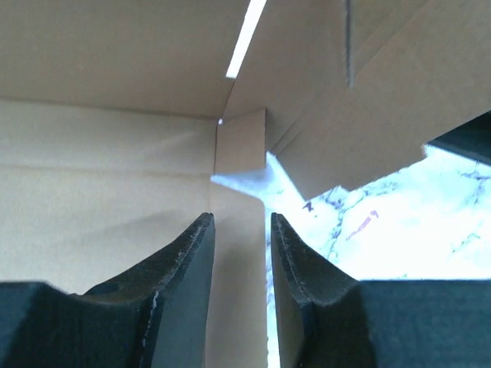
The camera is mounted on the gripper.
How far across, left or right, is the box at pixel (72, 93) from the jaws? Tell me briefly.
Approximately 7.3 centimeters left.
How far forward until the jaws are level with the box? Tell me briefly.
About 4.4 centimeters along the axis.
